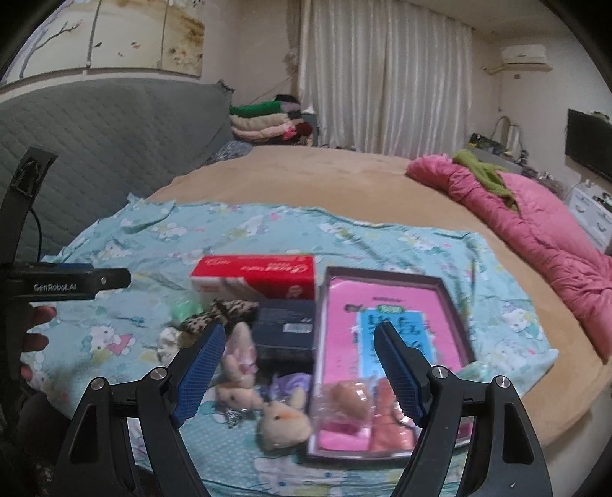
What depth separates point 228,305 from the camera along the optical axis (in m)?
0.262

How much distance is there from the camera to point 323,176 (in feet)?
3.213

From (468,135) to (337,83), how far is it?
6.074 feet

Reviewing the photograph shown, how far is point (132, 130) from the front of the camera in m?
0.668

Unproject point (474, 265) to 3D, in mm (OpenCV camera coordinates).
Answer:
(410, 8, 455)

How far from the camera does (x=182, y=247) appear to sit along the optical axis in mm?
505

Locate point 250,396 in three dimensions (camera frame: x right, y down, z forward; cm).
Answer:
(-5.4, 14.1, 21.6)

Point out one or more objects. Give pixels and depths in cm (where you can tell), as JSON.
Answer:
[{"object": "pink quilt", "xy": [536, 229]}, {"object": "pink-lined tray", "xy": [386, 306], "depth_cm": 36.7}]

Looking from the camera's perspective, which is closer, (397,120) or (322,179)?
(322,179)

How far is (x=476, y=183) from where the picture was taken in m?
0.773

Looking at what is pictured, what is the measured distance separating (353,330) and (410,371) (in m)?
0.262

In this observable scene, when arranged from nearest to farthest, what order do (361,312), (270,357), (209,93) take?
1. (270,357)
2. (361,312)
3. (209,93)

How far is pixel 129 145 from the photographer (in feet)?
2.215

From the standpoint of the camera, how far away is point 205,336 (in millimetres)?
99

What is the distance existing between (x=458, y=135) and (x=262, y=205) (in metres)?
3.077

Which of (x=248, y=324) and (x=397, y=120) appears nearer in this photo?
(x=248, y=324)

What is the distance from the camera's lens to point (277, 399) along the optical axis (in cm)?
22.6

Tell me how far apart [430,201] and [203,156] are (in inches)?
49.89
